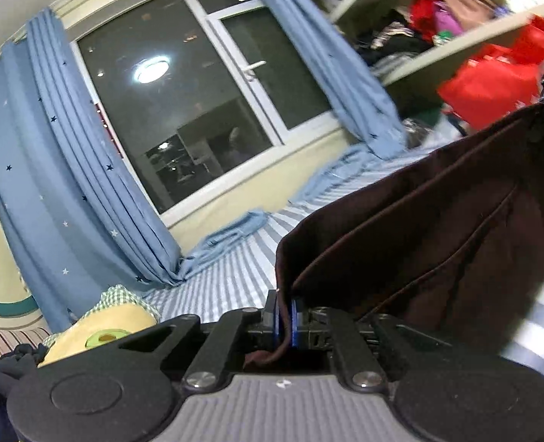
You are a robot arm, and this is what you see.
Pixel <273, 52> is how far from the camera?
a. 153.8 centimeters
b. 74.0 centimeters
a
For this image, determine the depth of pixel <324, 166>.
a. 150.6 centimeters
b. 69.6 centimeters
a
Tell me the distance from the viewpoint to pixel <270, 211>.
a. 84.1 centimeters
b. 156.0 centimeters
b
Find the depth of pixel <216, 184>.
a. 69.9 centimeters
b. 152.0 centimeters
b
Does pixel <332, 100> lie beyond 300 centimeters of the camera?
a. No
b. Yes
a
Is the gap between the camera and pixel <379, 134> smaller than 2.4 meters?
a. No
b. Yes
b
